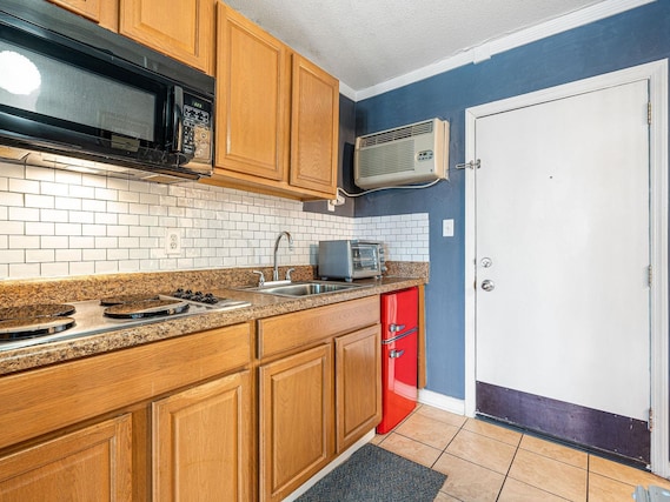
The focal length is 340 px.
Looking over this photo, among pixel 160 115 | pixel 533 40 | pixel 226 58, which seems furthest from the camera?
pixel 533 40

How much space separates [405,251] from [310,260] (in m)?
0.75

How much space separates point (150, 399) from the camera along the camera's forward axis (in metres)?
0.93

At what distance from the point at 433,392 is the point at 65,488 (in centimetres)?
222

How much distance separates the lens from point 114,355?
85 cm

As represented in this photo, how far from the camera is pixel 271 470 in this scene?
1300 millimetres

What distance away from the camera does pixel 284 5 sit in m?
1.83

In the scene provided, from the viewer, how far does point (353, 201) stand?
2932 mm

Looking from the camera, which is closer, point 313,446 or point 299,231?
point 313,446

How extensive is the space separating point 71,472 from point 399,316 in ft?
5.72

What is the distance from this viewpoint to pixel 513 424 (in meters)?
2.18

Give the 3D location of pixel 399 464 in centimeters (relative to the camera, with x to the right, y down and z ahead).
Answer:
(33, 112, 177)

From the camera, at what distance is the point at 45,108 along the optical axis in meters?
0.91

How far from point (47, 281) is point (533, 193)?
8.16 feet

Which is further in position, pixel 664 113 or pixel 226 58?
pixel 664 113

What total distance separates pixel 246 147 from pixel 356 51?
4.12 ft

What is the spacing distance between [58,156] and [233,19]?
3.14 feet

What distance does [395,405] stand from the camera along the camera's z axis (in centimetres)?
214

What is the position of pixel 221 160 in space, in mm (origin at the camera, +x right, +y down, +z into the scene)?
(-505, -403, 1472)

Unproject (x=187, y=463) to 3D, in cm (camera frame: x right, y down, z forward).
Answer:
(-45, 66, 101)

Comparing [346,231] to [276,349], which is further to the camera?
[346,231]

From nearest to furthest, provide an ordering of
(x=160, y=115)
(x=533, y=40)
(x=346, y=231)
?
(x=160, y=115) → (x=533, y=40) → (x=346, y=231)

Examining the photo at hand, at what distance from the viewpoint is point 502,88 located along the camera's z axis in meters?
2.22
